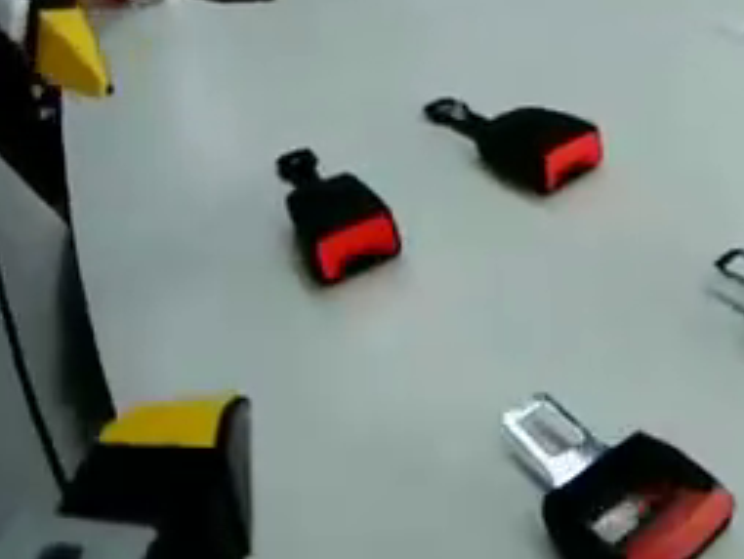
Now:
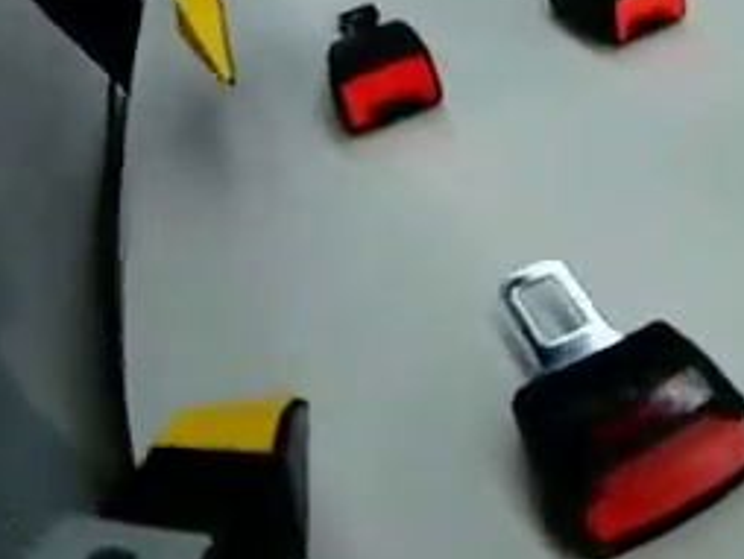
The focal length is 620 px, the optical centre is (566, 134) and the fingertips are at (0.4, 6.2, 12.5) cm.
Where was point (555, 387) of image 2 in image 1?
[575, 485]
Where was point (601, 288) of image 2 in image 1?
[578, 409]
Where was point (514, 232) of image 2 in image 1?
[490, 368]
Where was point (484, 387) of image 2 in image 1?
[504, 497]
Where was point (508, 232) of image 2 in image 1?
[485, 368]
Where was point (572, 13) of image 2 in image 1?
[499, 159]
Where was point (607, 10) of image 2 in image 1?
[537, 162]
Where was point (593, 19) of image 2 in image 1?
[522, 168]
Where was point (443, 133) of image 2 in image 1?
[407, 281]
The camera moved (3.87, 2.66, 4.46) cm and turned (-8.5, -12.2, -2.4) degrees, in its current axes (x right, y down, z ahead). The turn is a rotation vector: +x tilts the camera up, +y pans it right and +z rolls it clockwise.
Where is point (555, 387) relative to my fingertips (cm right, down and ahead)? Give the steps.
Match in image 1: (575, 485)
Lens distortion: noticeable, but triangulation still works here
Without the rotation = (575, 485) rotated by (8.5, 12.2, 2.4) degrees = (692, 381)
Shift in x = 692 − 555 = 137 px
Pixels from centre = 692 − 566 = 126 px
Depth = (focal length × move right − pixels from centre × move ahead) / shift = (620 × 3.87 − 126 × 4.46) / 137 = (2399.4 − 561.96) / 137 = 1837.44 / 137 = 13.4 cm
Right of the camera ≈ -0.3 cm
Down from the camera ≈ 5.8 cm
Offset = (right, down, depth) − fingertips = (-0.3, 5.8, 13.4) − (0.4, 6.2, 12.5) = (-0.7, -0.4, 0.9) cm
Would closing now pinch that exact spot? maybe
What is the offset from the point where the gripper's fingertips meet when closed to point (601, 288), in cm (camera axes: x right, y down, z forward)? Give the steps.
Match in image 1: (578, 409)
Lens distortion: noticeable, but triangulation still works here
Without the rotation = (578, 409) rotated by (8.5, 12.2, 2.4) degrees = (699, 313)
Shift in x = 699 − 601 = 98 px
Pixels from centre = 699 − 566 = 133 px
Depth = (focal length × move right − pixels from centre × move ahead) / shift = (620 × 3.87 − 133 × 4.46) / 98 = (2399.4 − 593.18) / 98 = 1806.22 / 98 = 18.4 cm
Right of the camera = (x − centre x) × depth / focal length = (601 − 566) × 18.4 / 620 = 1.0 cm
Down from the camera = (y − centre y) × depth / focal length = (288 − 134) × 18.4 / 620 = 4.6 cm
Offset = (right, down, depth) − fingertips = (1.0, 4.6, 18.4) − (0.4, 6.2, 12.5) = (0.6, -1.6, 5.9) cm
Would closing now pinch that exact spot? no
